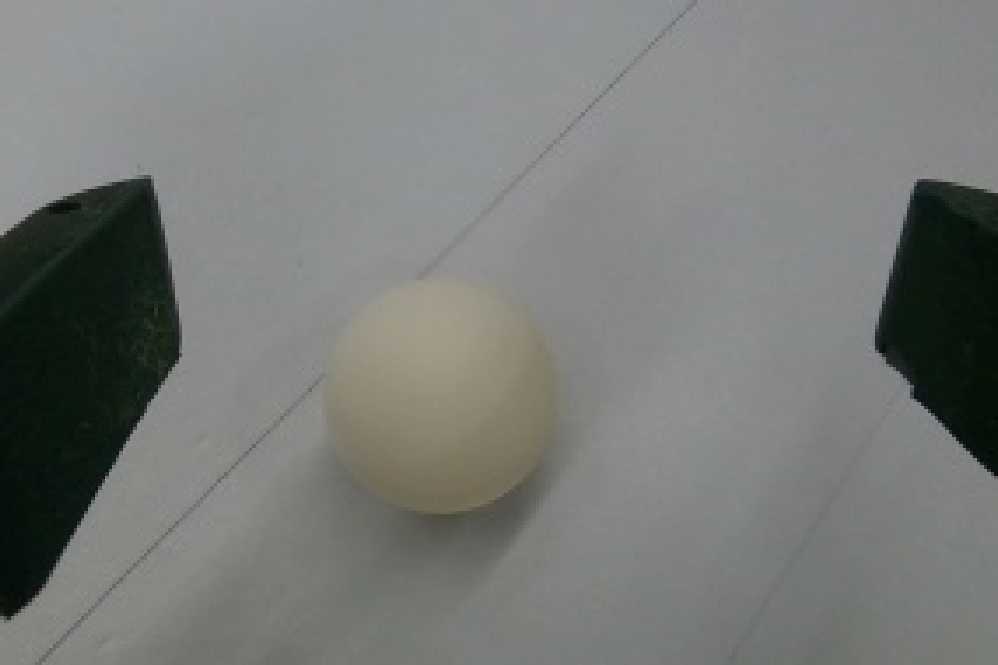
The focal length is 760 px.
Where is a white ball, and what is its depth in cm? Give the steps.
Pixel: (439, 386)
Edge pixels: (441, 281), (441, 512)
Span in pixels = 512 − 281 = 231 px
Real span ≈ 3.7 cm
Depth = focal length × real span ÷ span in pixels = 760 × 3.7 ÷ 231 = 12.2 cm
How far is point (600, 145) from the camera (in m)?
0.177
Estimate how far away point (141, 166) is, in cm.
16.5
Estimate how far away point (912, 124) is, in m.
0.186
